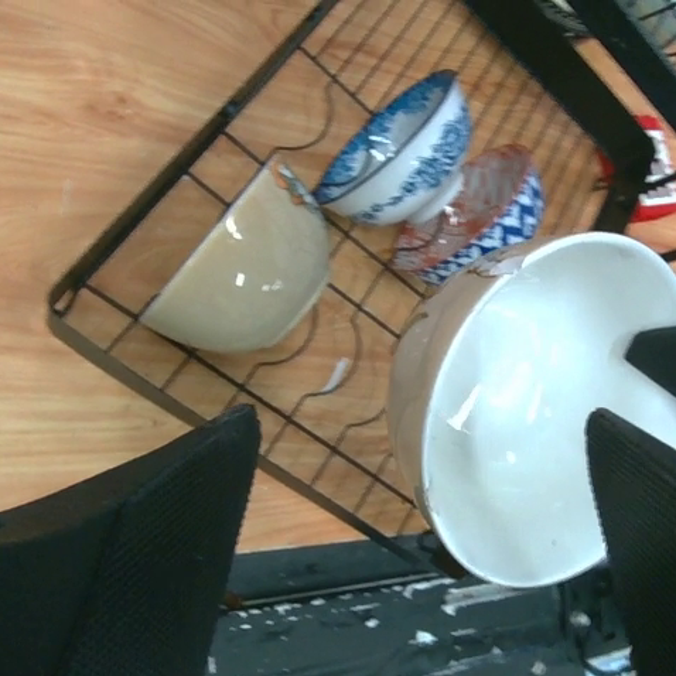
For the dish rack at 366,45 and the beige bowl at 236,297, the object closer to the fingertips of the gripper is the beige bowl.
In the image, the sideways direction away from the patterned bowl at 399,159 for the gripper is right.
